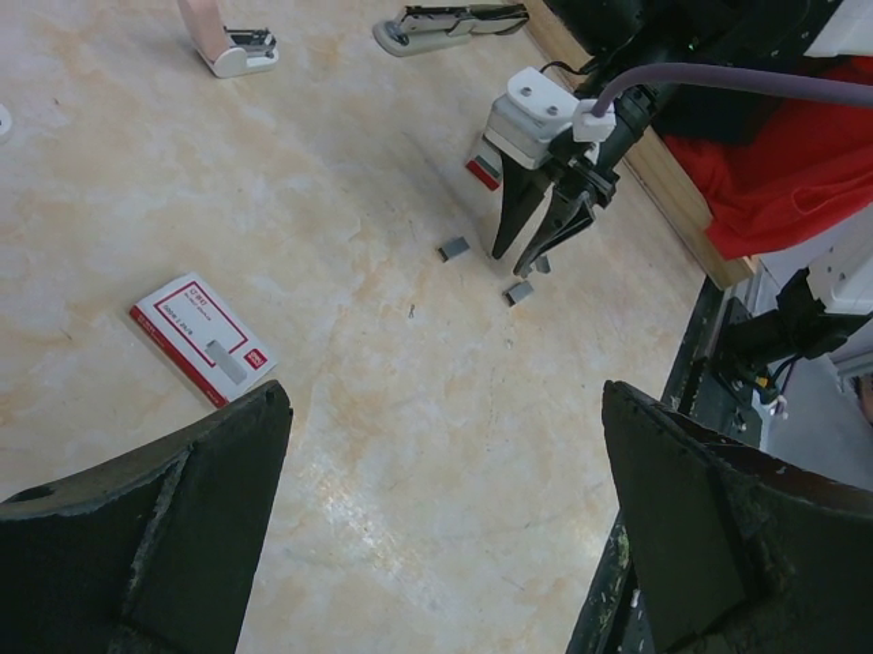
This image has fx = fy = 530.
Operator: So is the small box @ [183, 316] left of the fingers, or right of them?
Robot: left
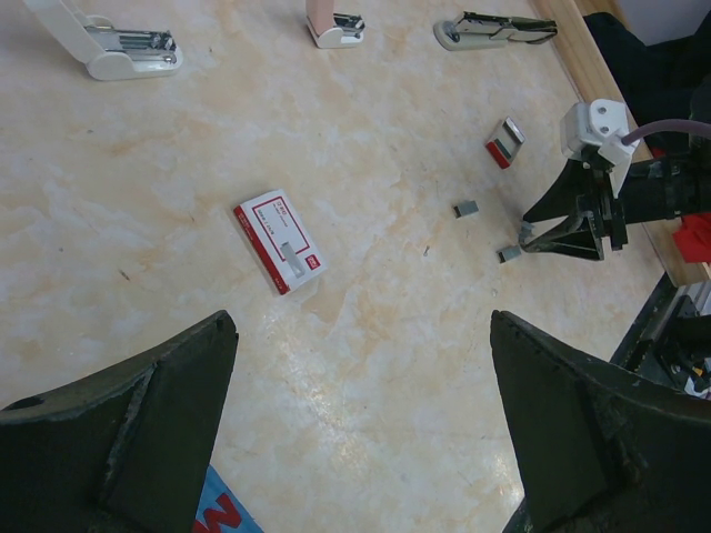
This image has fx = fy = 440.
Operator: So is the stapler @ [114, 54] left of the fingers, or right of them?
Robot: left
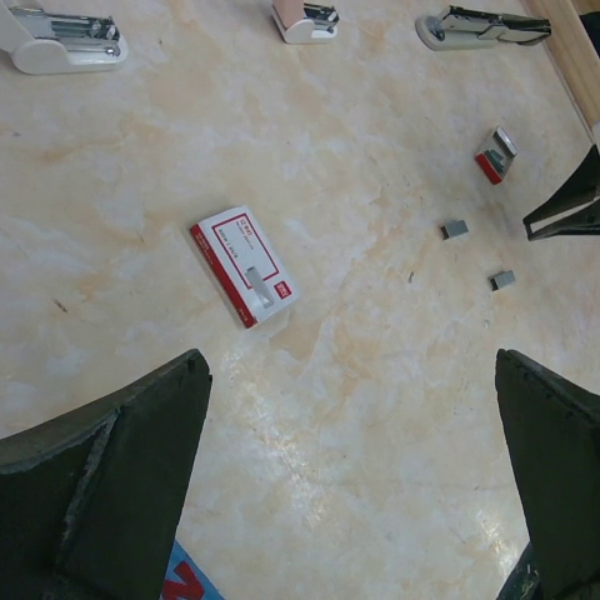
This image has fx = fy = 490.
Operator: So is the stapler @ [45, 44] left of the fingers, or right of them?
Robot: left
